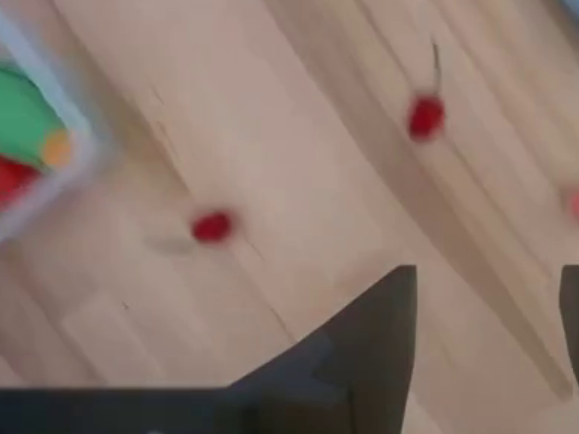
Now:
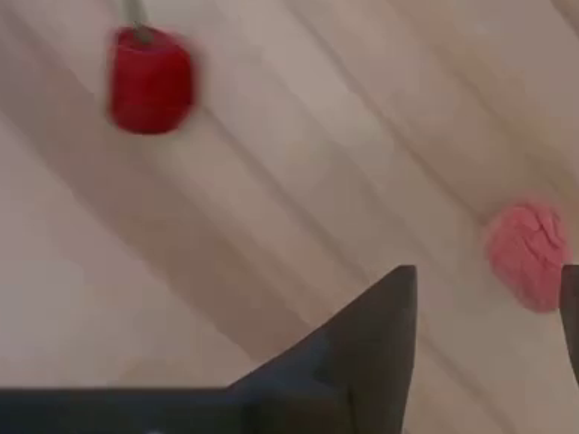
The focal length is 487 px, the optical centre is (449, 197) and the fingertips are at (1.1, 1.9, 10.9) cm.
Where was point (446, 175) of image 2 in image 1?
[555, 176]
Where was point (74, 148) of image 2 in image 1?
[379, 145]
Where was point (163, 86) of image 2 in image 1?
[429, 117]
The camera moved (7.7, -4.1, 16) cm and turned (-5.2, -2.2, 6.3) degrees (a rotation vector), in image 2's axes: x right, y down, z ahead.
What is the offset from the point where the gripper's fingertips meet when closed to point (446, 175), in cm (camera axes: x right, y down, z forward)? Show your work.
Same point in image 1: (555, 176)
Lens distortion: small
Corrected for the turn = (555, 176) rotated by (5.2, 2.2, -6.3) degrees = (570, 118)
Disparity in x = 570 - 446 = 124 px
Pixels from centre = 570 - 449 = 121 px
Depth = (focal length * move right - pixels from centre * move ahead) / disparity = (487 * 7.7 - 121 * 16) / 124 = (3749.9 - 1936) / 124 = 1813.9 / 124 = 14.6 cm
Right of the camera = (x - centre x) * depth / focal length = (446 - 449) * 14.6 / 487 = -0.1 cm
Down from the camera = (y - centre y) * depth / focal length = (175 - 197) * 14.6 / 487 = -0.7 cm
Offset = (right, down, depth) - fingertips = (-0.1, -0.7, 14.6) - (1.1, 1.9, 10.9) = (-1.2, -2.6, 3.7) cm
Would the fingertips close on that exact spot? no
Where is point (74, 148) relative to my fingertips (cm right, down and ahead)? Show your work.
Same point in image 1: (379, 145)
Lens distortion: small
Corrected for the turn = (379, 145) rotated by (5.2, 2.2, -6.3) degrees = (389, 107)
Disparity in x = 389 - 74 = 315 px
Pixels from centre = 389 - 449 = -60 px
Depth = (focal length * move right - pixels from centre * move ahead) / disparity = (487 * 7.7 - (-60) * 16) / 315 = (3749.9 - (-960)) / 315 = 4709.9 / 315 = 15.0 cm
Right of the camera = (x - centre x) * depth / focal length = (74 - 449) * 15.0 / 487 = -11.6 cm
Down from the camera = (y - centre y) * depth / focal length = (148 - 197) * 15.0 / 487 = -1.5 cm
Offset = (right, down, depth) - fingertips = (-11.6, -1.5, 15.0) - (1.1, 1.9, 10.9) = (-12.7, -3.4, 4.1) cm
Would the fingertips close on that exact spot? no
